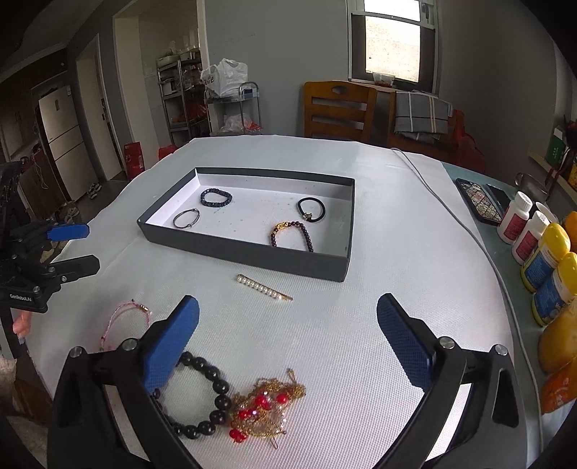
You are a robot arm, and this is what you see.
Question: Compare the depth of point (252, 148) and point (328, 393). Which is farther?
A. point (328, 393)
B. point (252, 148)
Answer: B. point (252, 148)

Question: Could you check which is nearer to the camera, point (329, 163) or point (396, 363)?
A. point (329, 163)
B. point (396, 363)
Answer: B. point (396, 363)

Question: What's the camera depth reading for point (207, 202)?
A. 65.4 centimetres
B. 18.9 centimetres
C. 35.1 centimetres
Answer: C. 35.1 centimetres

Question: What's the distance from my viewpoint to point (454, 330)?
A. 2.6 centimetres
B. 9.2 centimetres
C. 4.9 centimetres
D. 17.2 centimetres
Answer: D. 17.2 centimetres

